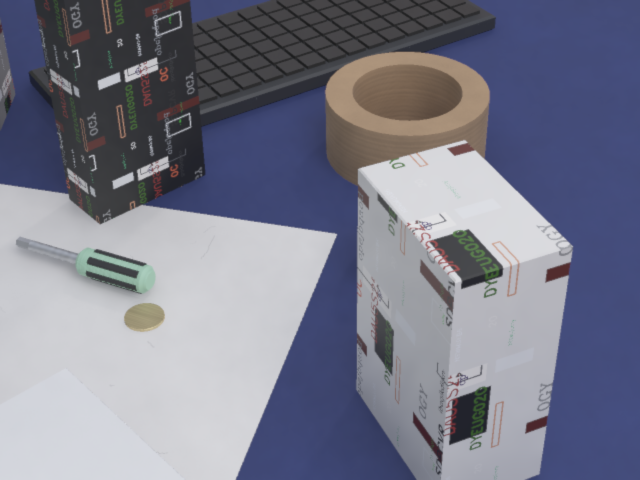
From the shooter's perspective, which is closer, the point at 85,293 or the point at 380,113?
the point at 85,293

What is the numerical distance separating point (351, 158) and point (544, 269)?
304 mm

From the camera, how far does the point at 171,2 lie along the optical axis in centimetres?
73.0

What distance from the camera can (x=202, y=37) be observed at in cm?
94.6

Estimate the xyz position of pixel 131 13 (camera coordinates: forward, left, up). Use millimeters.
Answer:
(713, 114, 137)

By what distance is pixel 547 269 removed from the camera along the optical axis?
0.51 meters

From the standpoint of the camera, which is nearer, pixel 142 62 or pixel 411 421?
pixel 411 421

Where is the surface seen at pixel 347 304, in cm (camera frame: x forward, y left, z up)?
(71.1, -1.7, -3.9)

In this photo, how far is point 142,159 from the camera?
77.4 cm

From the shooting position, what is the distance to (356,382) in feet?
2.16

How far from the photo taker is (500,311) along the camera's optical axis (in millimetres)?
517

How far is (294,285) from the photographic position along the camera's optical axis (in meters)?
0.72

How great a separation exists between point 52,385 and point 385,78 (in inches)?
15.24

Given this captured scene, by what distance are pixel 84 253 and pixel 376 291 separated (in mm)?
223

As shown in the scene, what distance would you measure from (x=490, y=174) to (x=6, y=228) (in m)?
0.36

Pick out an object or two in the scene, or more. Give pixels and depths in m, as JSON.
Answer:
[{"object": "screwdriver", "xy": [100, 265], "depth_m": 0.716}, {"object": "coin", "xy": [144, 317], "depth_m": 0.700}]

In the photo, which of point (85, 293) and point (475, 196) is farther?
point (85, 293)

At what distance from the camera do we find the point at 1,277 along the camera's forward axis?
73.5 centimetres
